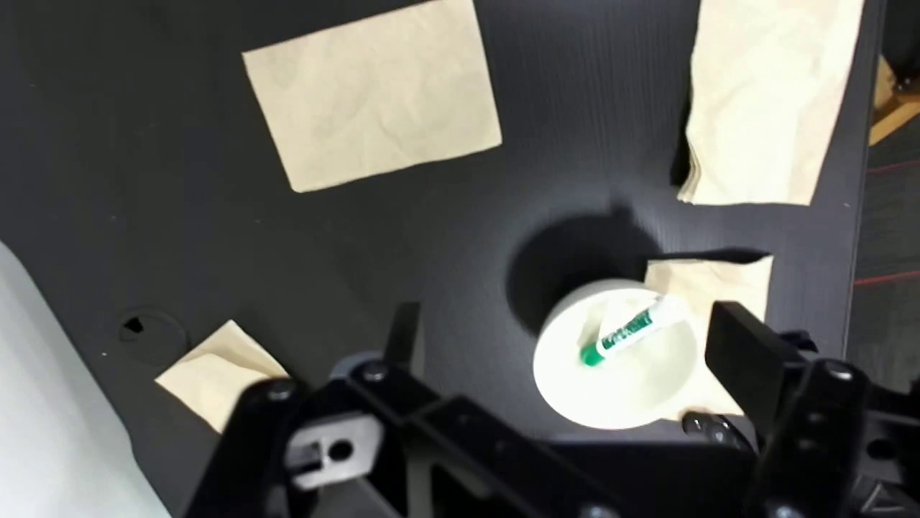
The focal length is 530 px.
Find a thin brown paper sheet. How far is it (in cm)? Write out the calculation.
Location: (371, 88)
Edge pixels: (266, 122), (487, 67)
Size in pixels = √((487 - 266)² + (122 - 67)²) = 228 px
Real size ≈ 16.7 cm
Distance from the camera = focal length × real size / size in pixels = 530 × 16.7 / 228 = 38.8 cm
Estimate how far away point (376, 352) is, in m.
0.48
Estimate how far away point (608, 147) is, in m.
0.39
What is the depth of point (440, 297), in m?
0.46
